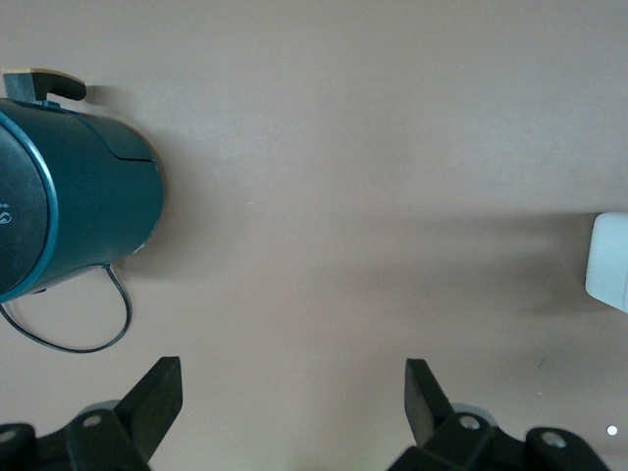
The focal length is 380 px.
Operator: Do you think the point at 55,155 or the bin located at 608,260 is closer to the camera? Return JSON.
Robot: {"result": "point at 55,155"}
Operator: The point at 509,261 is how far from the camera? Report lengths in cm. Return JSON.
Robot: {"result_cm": 62}
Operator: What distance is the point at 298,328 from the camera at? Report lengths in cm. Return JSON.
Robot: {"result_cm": 65}
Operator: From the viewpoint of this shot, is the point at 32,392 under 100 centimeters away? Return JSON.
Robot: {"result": true}
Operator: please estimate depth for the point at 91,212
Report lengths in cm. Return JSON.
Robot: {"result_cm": 42}
